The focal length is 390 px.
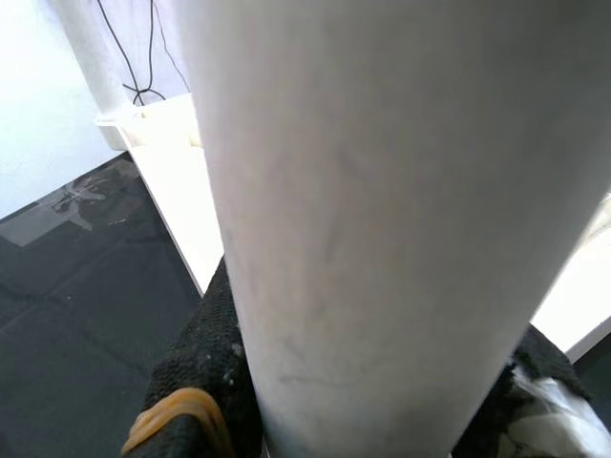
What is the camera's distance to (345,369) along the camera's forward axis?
0.203ft

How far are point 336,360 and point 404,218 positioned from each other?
2.7 centimetres

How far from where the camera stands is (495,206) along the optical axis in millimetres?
46

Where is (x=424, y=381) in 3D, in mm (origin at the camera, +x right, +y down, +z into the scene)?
(20, 25, 62)

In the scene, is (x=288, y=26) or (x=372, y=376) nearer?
(x=288, y=26)

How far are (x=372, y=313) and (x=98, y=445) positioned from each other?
18.4 cm

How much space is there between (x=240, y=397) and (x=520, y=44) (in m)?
0.06

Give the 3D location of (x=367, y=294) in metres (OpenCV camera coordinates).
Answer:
(0.009, 0.010, 0.053)

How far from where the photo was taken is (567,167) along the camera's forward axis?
4.4 centimetres

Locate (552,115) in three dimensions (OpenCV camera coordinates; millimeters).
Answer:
(27, -12, 41)

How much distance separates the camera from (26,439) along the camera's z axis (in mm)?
183

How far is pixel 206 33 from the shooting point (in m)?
0.04

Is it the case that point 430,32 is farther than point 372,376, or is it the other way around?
point 372,376

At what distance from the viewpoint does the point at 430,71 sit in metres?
0.04

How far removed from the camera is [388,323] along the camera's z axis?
0.06m

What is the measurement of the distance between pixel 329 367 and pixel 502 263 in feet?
0.10

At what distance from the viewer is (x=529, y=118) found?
41 mm

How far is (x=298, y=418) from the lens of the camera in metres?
0.06

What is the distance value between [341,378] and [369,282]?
0.066 feet
